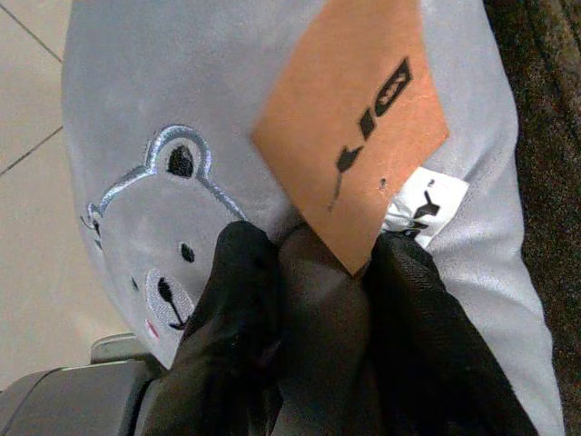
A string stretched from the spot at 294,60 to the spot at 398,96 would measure 2.4 centimetres.
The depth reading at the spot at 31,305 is 40.7 centimetres.
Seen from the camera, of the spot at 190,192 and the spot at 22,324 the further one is the spot at 22,324.
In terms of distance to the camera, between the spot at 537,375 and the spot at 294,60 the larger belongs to the spot at 537,375.
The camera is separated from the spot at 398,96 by 7.9 centimetres.
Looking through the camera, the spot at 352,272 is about 8.4 centimetres away.
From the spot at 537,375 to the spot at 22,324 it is 47.3 centimetres.
